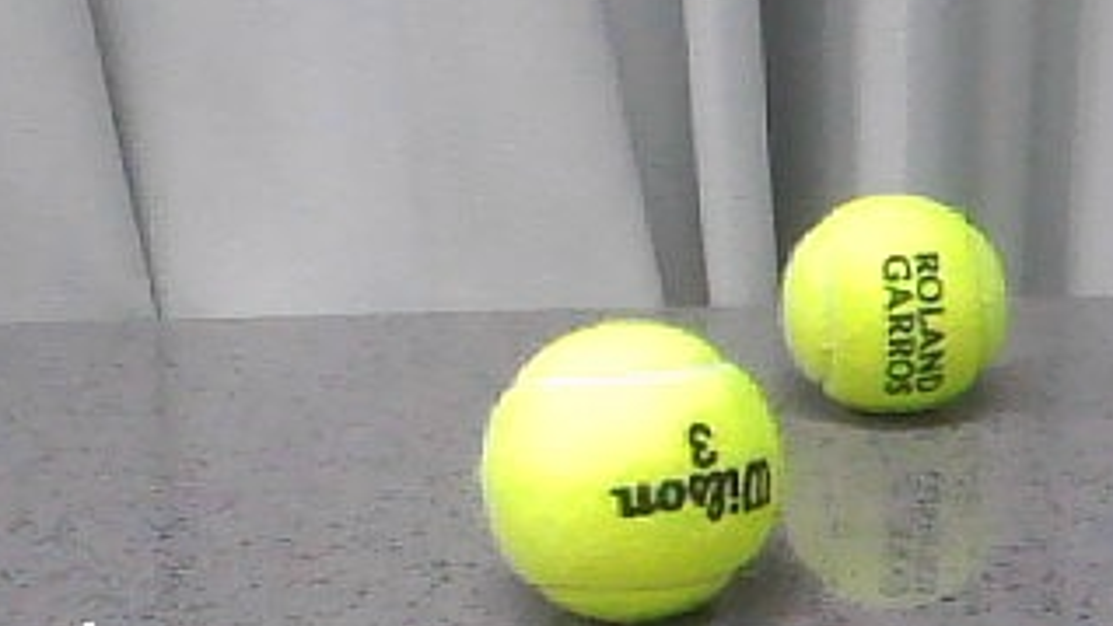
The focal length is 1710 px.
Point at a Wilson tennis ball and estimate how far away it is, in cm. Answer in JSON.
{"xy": [631, 449], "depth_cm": 36.3}
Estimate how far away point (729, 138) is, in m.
0.644
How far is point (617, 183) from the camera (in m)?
0.653
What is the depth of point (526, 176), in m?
0.653
